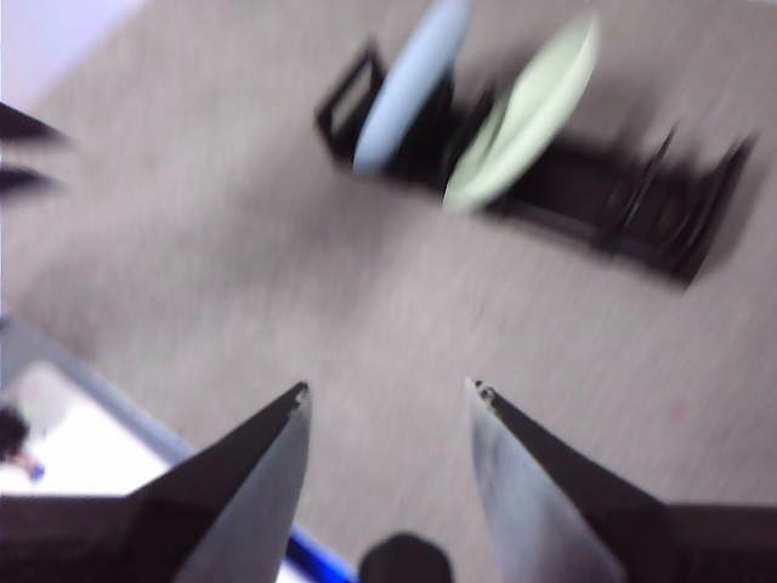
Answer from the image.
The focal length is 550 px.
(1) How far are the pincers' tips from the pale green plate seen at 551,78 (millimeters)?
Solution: 410
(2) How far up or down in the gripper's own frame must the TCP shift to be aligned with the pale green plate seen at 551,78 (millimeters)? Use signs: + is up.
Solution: 71
